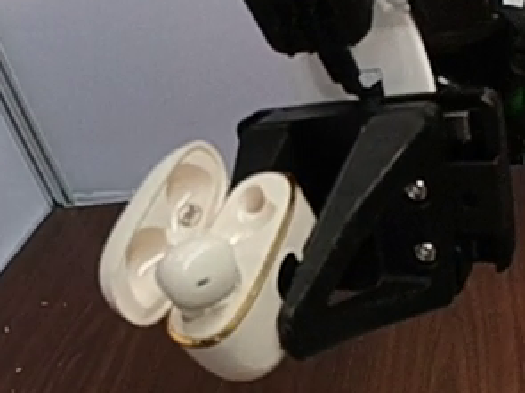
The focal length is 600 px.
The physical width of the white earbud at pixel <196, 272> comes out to 1.8 centimetres.
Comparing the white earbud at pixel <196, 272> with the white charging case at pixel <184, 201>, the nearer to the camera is the white earbud.
